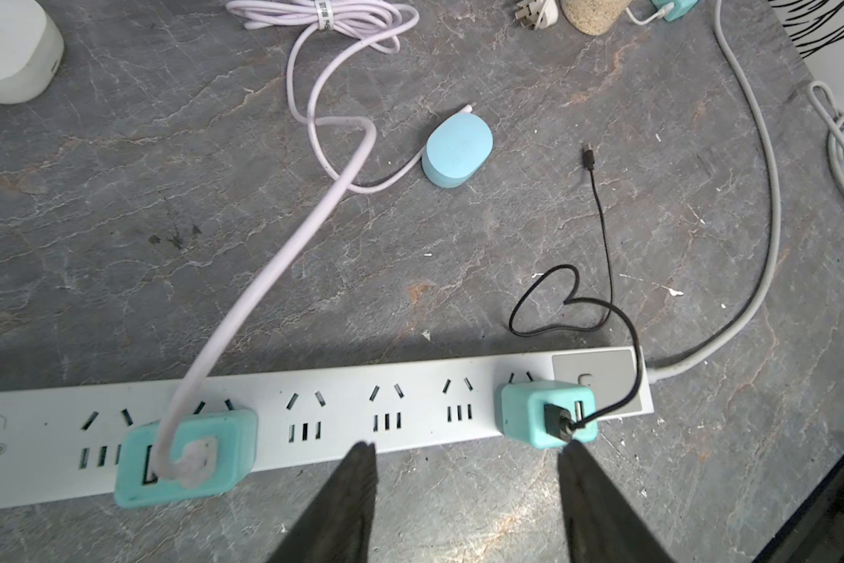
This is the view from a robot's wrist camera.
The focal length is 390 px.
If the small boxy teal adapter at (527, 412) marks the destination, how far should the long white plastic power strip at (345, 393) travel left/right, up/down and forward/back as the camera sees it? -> Right by 3.8 inches, down by 0.1 inches, back by 0.6 inches.
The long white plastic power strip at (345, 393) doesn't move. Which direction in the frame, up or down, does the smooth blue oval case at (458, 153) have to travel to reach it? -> Down.
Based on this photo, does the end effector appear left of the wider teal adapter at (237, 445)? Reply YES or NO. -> NO.
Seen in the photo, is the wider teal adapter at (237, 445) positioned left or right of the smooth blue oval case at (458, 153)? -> Left.
